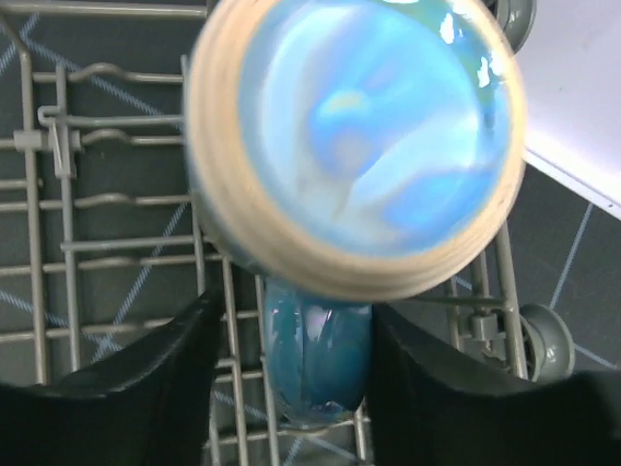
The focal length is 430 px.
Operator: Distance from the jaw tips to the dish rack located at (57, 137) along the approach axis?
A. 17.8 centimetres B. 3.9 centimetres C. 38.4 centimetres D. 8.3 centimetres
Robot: D.
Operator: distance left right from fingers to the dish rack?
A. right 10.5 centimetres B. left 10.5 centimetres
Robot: B.
